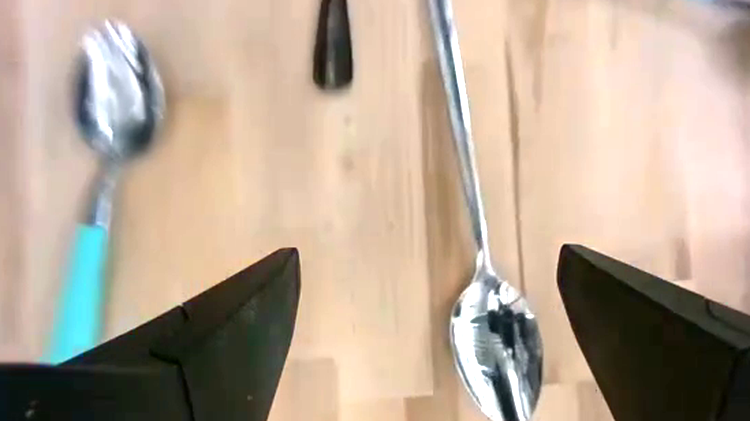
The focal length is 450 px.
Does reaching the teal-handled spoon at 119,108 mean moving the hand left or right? left
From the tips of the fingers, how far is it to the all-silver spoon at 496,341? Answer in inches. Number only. 3.8
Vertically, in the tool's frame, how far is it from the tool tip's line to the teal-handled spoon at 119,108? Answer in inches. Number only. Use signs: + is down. -1.0
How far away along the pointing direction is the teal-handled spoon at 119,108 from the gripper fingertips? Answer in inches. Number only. 3.6
